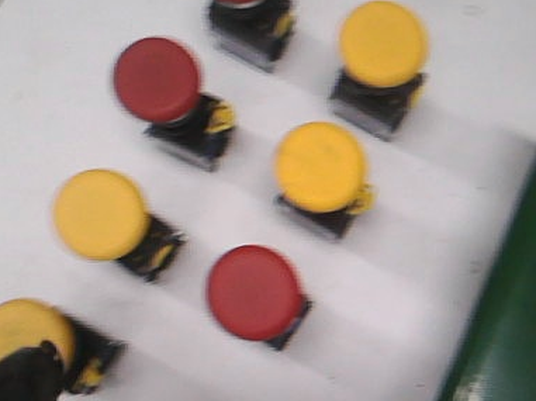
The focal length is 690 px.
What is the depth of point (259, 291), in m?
0.270
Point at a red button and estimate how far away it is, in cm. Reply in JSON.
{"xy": [158, 75], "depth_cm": 28.8}
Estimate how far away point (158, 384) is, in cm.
33.7
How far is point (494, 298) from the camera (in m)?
0.276
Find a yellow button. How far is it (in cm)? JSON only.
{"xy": [383, 34], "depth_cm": 29.0}
